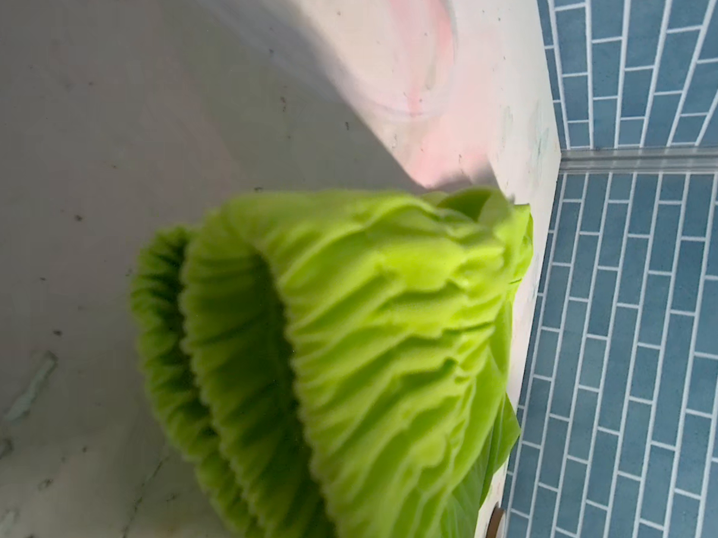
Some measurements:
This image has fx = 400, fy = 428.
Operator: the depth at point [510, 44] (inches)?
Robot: 15.9
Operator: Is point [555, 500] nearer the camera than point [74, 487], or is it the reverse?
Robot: point [74, 487]
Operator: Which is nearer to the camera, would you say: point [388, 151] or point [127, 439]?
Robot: point [127, 439]
